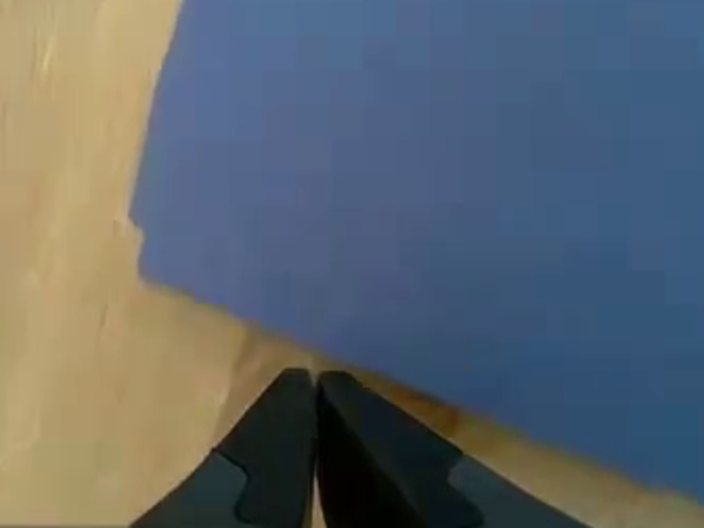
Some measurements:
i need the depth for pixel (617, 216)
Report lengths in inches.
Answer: Its depth is about 4.3in.
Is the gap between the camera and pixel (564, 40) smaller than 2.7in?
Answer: No.
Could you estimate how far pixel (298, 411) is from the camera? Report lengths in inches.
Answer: Close to 3.4in.
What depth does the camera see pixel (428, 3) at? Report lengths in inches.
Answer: I'd say 4.4in.
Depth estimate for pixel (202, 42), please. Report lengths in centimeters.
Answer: It's about 11.8cm away.
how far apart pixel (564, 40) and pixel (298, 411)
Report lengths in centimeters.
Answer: It comes to 6.9cm.
